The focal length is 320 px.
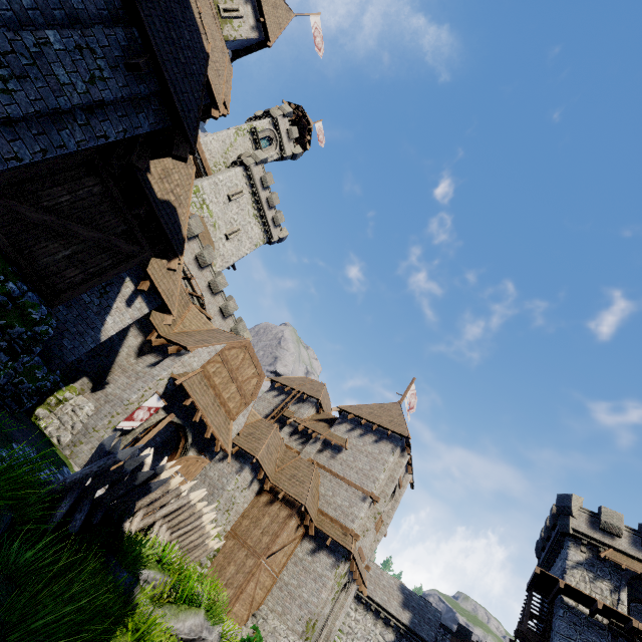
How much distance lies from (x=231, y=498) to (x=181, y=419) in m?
7.42

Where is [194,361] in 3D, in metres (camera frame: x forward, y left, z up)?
(15.60, 6.17, -1.97)

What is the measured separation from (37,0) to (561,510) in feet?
129

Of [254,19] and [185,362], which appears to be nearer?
[185,362]

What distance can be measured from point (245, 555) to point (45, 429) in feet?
42.6

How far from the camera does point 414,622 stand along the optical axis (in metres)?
29.0

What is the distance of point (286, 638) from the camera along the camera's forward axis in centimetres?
1769

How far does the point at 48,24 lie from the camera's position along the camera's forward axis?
17.0ft

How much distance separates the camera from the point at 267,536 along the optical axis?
19.5 meters

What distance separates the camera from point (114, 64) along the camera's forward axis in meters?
5.82

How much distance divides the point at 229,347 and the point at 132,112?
12.3 meters

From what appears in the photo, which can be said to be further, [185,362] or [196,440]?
[196,440]

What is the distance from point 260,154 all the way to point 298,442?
33.8m

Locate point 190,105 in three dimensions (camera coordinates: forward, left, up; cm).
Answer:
(712, 290, 477)

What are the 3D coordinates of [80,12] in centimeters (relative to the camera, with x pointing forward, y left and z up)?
(547, 409, 526)

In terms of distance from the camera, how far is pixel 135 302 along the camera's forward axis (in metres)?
12.9

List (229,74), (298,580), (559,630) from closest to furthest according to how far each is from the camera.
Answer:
(229,74), (298,580), (559,630)

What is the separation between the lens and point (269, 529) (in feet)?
64.8

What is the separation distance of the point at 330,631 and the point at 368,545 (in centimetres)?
551

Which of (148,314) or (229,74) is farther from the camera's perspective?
(229,74)

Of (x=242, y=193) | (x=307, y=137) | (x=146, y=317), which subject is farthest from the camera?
(x=307, y=137)

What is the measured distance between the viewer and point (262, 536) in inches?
768

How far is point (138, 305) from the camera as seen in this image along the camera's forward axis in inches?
513
